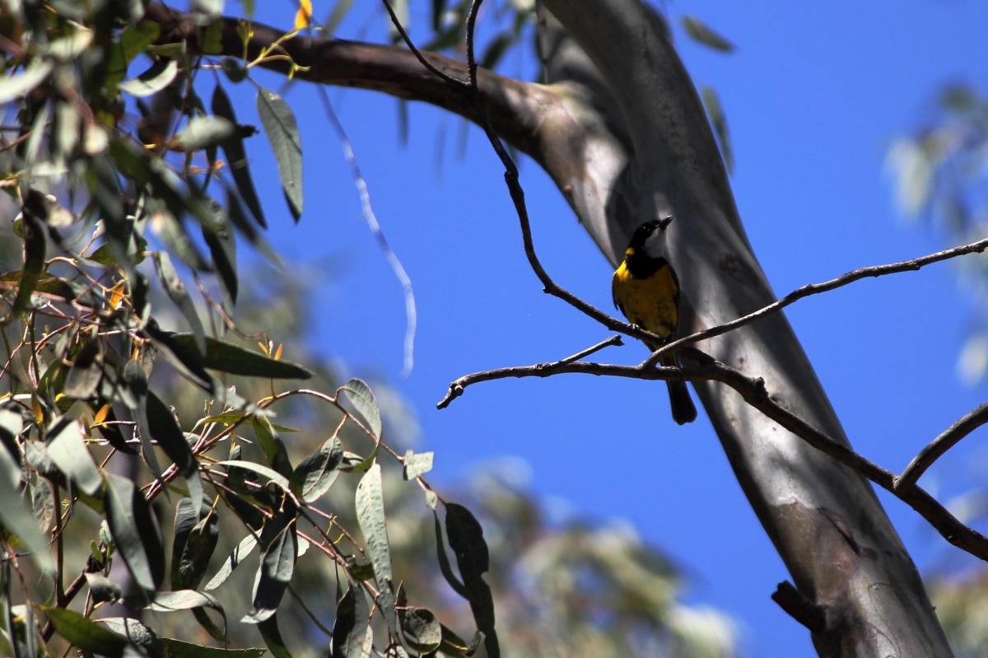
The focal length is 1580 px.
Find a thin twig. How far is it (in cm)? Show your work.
Location: (547, 371)
Edge pixels: (449, 385), (677, 370)
Apparent size = sqrt((677 - 449)^2 + (385 - 370)^2) = 228 px
True size: about 17.6 cm
Depth = focal length * true size / apparent size = 1580 * 17.6 / 228 = 122.0 cm
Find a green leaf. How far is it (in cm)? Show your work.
Location: (376, 540)
Edge pixels: (369, 469), (392, 633)
Apparent size = sqrt((392 - 369)^2 + (633 - 469)^2) = 166 px
True size: about 12.8 cm
Depth = focal length * true size / apparent size = 1580 * 12.8 / 166 = 121.8 cm
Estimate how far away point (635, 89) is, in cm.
148.8
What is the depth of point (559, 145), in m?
1.533
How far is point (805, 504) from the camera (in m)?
1.310
